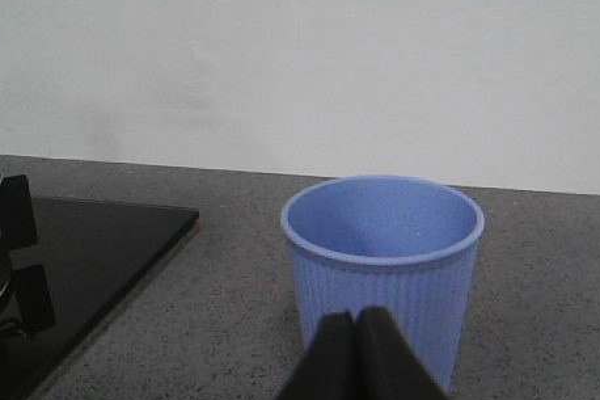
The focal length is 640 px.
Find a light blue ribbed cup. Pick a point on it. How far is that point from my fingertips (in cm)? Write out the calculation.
Where the fingertips would meet: at (365, 357), depth ≈ 11.7 cm
Light blue ribbed cup: at (389, 241), depth ≈ 29.9 cm
Forward = object depth − fingertip depth = 29.9 − 11.7 = 18.2 cm
Right of the fingertips ≈ 1.3 cm
Down from the fingertips ≈ -0.4 cm
Total distance = √(forward² + right² + down²) = √(18.2² + 1.3² + (-0.4)²) = 18.3 cm
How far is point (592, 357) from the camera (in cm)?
34.5
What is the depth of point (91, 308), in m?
0.375
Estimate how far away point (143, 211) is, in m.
0.496
